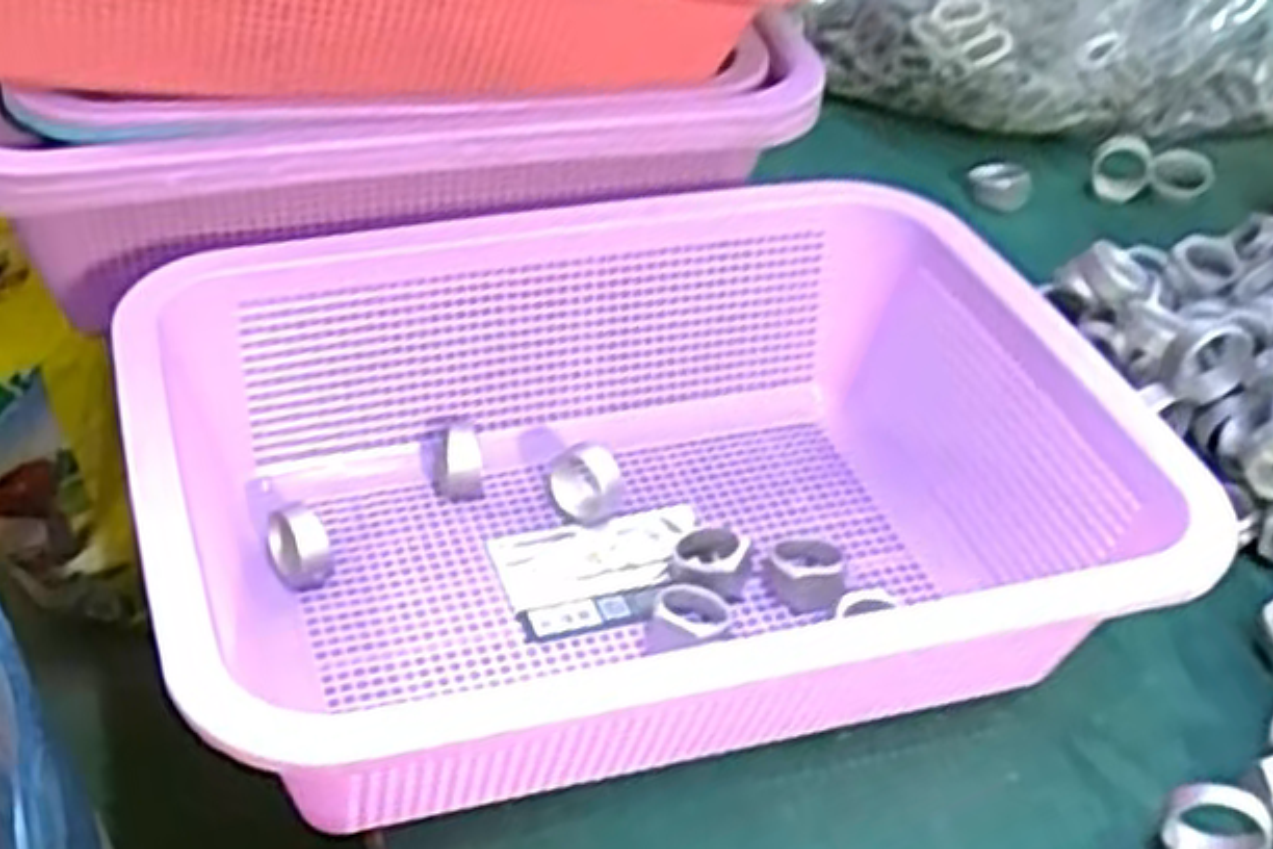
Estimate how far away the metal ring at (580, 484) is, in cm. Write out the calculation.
Endpoints: (584, 442), (584, 525)
True size ≈ 2.6 cm
Size in pixels = 525 - 442 = 83 px
Focal length ≈ 1410 px
Depth = focal length × true size / size in pixels = 1410 × 2.6 / 83 = 44.2 cm
